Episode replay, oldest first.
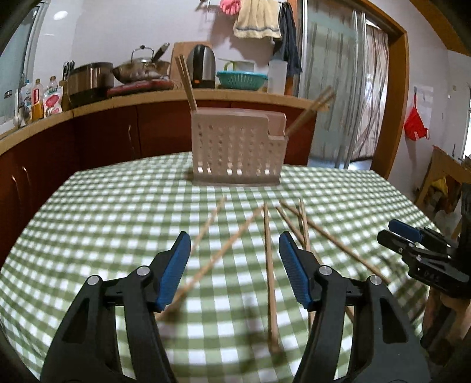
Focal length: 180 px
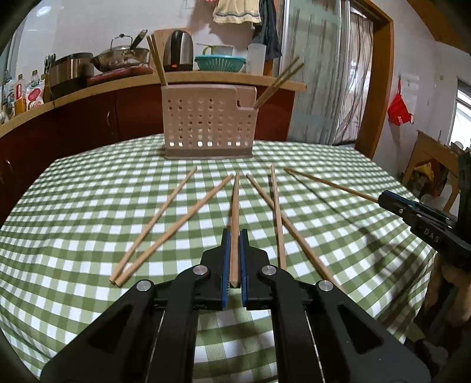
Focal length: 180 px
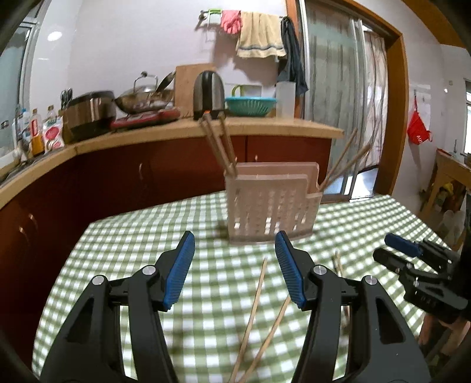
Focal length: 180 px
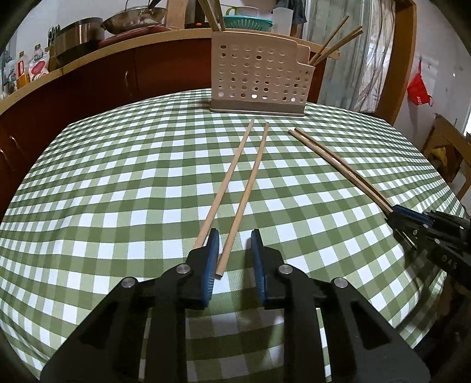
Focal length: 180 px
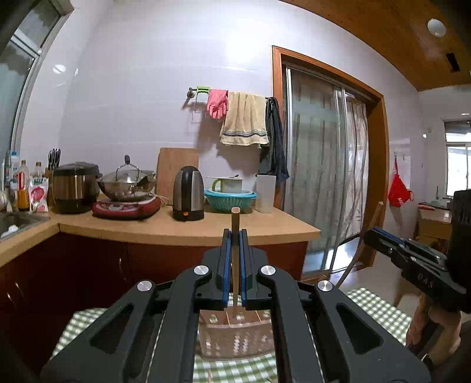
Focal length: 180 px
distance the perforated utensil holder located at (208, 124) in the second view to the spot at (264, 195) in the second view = 17 centimeters
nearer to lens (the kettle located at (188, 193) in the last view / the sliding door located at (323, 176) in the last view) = The kettle
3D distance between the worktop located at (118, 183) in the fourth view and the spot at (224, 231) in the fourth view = 12 centimeters
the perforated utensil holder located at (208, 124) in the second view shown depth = 32 centimeters
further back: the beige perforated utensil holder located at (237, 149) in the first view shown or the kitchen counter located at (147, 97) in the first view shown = The kitchen counter
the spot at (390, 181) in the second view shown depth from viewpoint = 38 centimeters
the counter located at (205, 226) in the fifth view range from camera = 70 centimeters
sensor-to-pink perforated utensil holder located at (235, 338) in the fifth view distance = 26 centimeters
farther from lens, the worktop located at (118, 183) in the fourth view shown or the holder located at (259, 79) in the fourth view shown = The holder
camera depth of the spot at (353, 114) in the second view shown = 166 centimeters
